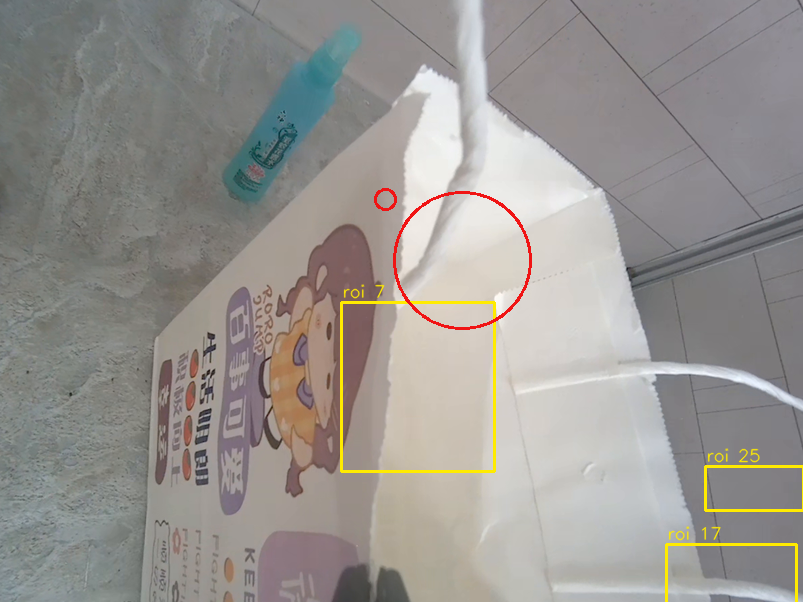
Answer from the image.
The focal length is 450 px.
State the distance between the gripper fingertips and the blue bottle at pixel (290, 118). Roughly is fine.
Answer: 292 mm.
